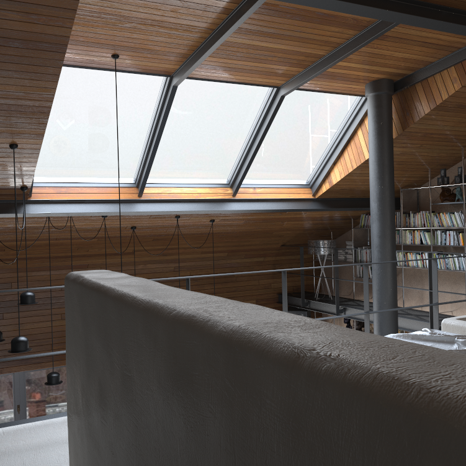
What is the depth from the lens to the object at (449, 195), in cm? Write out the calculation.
Edge pixels: (441, 190), (460, 190)
True span across the view ≈ 26.5 cm
Span in pixels = 460 - 441 = 19 px
Focal length ≈ 550 px
Depth = focal length · true span / span in pixels = 550 · 26.5 / 19 = 767.1 cm
